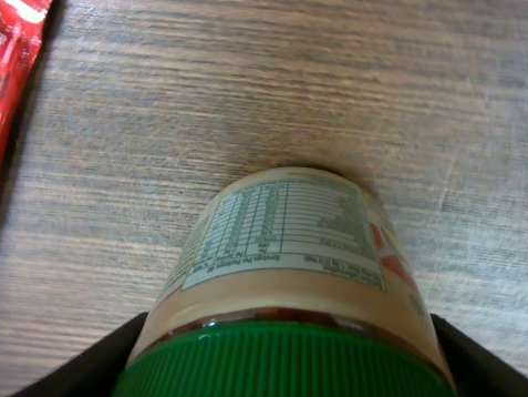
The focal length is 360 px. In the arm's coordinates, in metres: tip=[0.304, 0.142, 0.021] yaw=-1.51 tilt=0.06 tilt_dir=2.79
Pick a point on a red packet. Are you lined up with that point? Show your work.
Red packet: at (8, 44)
Going straight down, the gripper lands at: (291, 254)
Offset right in the image ≈ -0.072 m
Offset up in the image ≈ 0.068 m
Image right, in the arm's axes = (cos(yaw), sin(yaw)) = (cos(-1.51), sin(-1.51)) = (0.061, -0.998)
Image up, in the arm's axes = (-sin(yaw), cos(yaw)) = (0.998, 0.061)
Move = offset right · image right + offset up · image up = -0.072 · (0.061, -0.998) + 0.068 · (0.998, 0.061) = (0.063, 0.076) m
Goal = tip + move = (0.304, 0.142) + (0.063, 0.076) = (0.367, 0.218) m
Distance to move = √(0.063² + 0.076²) = 0.099 m
Lined up (within 0.02 m)? 0.099 ≥ 0.02, so no
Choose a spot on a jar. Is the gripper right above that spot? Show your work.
Jar: at (288, 317)
Going straight down, the gripper lands at: (291, 254)
Offset right in the image ≈ 0.001 m
Offset up in the image ≈ 0.031 m, ignoring height (the point only appears below the landing spot because of the viewpoint)
Image right, in the arm's axes = (cos(yaw), sin(yaw)) = (cos(-1.51), sin(-1.51)) = (0.061, -0.998)
Image up, in the arm's axes = (-sin(yaw), cos(yaw)) = (0.998, 0.061)
Move = offset right · image right + offset up · image up = 0.001 · (0.061, -0.998) + 0.031 · (0.998, 0.061) = (0.031, 0.001) m
Goal = tip + move = (0.304, 0.142) + (0.031, 0.001) = (0.335, 0.143) m
Distance to move = √(0.031² + 0.001²) = 0.031 m
Lined up (within 0.02 m)? 0.031 ≥ 0.02, so no
